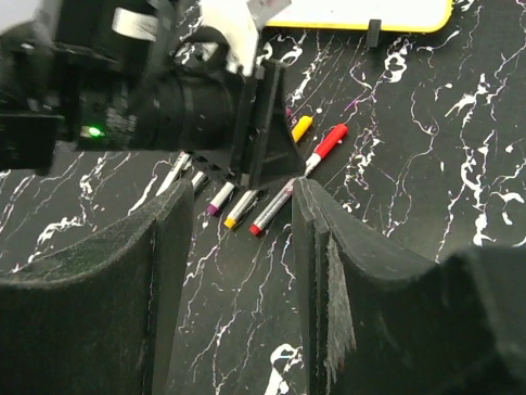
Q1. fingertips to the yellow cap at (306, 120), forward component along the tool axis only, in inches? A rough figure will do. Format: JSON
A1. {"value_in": 9}

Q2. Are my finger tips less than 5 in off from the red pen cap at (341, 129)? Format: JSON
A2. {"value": false}

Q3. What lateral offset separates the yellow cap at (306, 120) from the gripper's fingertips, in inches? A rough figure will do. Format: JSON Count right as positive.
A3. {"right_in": 2}

